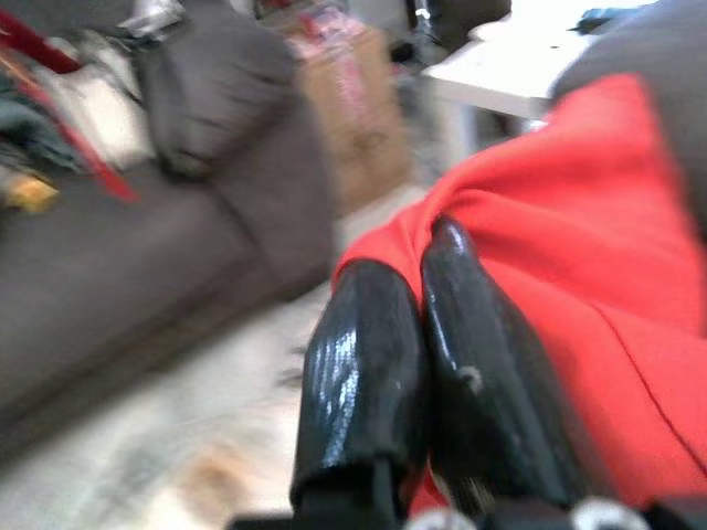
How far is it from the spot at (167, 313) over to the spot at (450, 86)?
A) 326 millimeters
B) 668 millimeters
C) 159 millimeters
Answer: B) 668 millimeters
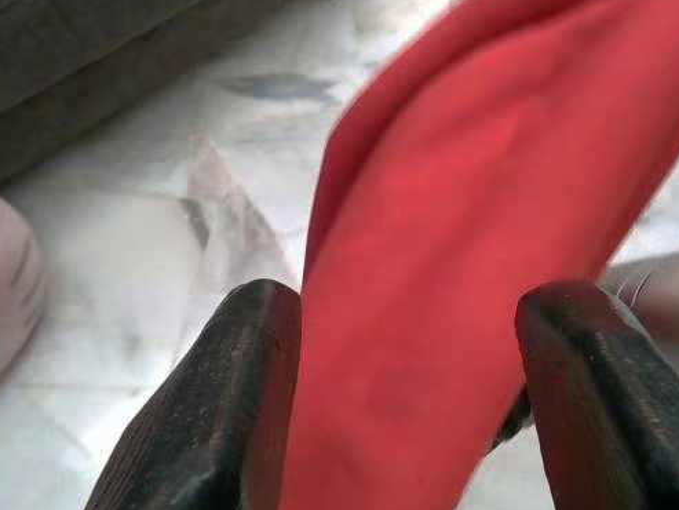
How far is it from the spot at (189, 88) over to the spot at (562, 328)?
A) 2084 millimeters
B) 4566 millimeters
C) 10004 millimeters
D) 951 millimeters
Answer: D) 951 millimeters
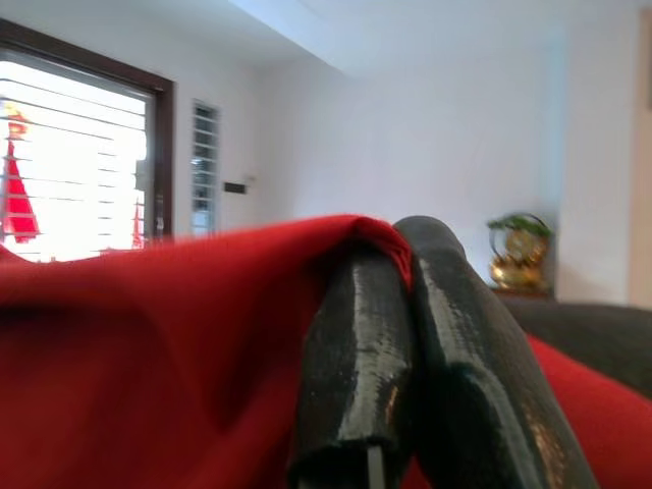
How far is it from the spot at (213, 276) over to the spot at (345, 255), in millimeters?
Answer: 23 millimeters
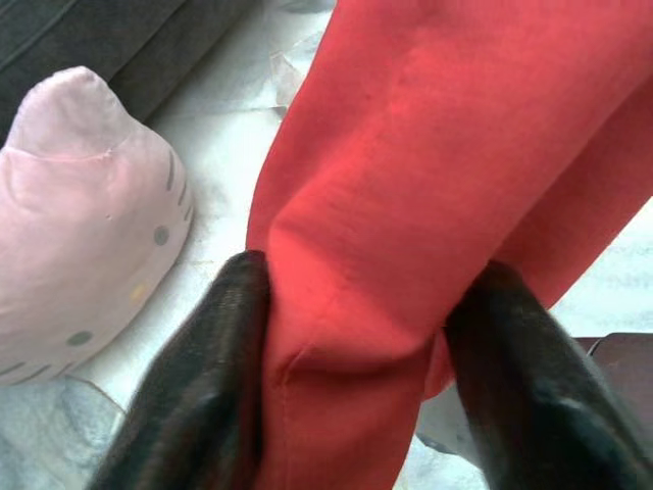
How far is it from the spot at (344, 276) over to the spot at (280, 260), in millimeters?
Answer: 15 millimeters
